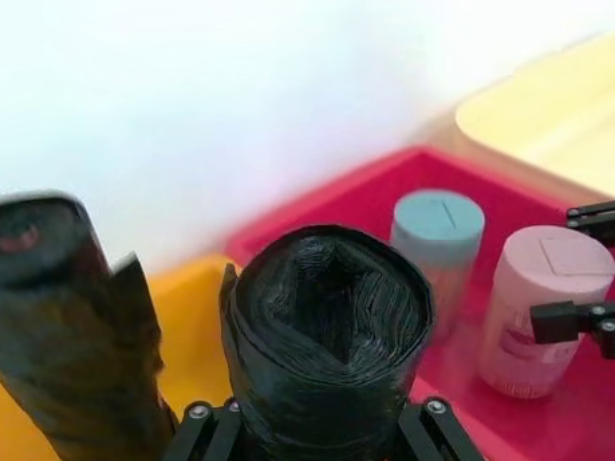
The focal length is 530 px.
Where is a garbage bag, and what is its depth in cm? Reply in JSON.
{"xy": [62, 327], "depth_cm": 14.6}
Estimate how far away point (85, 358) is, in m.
0.16
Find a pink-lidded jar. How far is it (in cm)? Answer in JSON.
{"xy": [550, 263], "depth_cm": 24.8}
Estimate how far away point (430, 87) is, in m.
0.39
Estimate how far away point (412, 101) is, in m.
0.38
